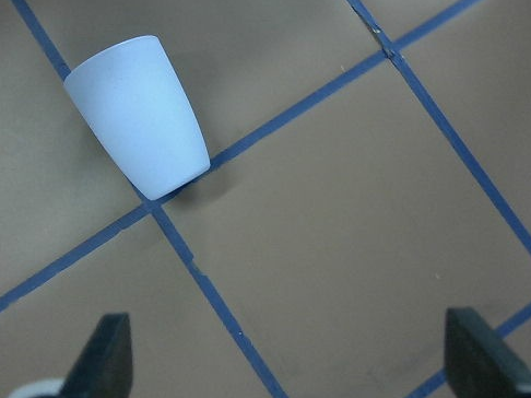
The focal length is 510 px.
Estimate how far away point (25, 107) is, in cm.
41.7
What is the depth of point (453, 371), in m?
0.140
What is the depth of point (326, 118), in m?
0.426
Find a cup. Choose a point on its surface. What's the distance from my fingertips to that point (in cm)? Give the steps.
Where the fingertips would meet: pixel (284, 322), depth ≈ 16.0 cm
Cup: pixel (127, 93), depth ≈ 34.8 cm
Forward = object depth - fingertip depth = 34.8 - 16.0 = 18.8 cm
Right of the fingertips ≈ -9.4 cm
Down from the fingertips ≈ -8.9 cm
Straight-line distance = sqrt(forward^2 + right^2 + down^2) = sqrt(18.8^2 + (-9.4)^2 + (-8.9)^2) = 22.8 cm
